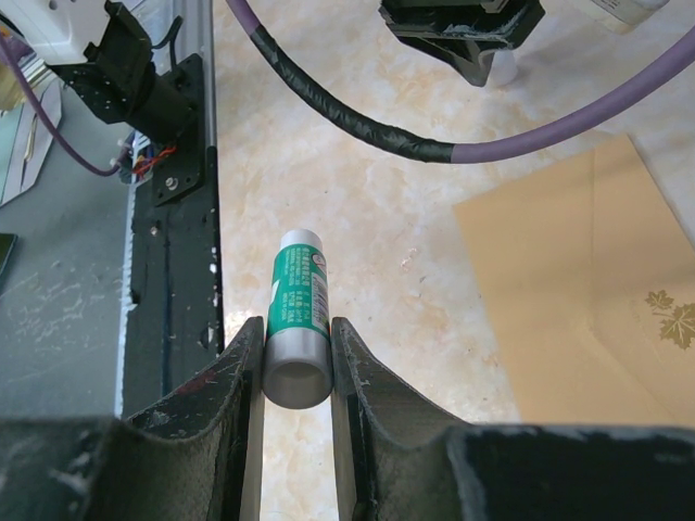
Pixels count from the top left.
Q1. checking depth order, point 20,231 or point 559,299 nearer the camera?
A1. Point 559,299

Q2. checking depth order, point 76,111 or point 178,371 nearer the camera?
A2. Point 178,371

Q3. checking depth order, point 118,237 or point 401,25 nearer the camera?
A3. Point 401,25

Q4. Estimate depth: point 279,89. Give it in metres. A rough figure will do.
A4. 0.47 meters

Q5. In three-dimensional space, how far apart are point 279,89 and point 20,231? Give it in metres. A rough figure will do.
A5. 0.45 meters

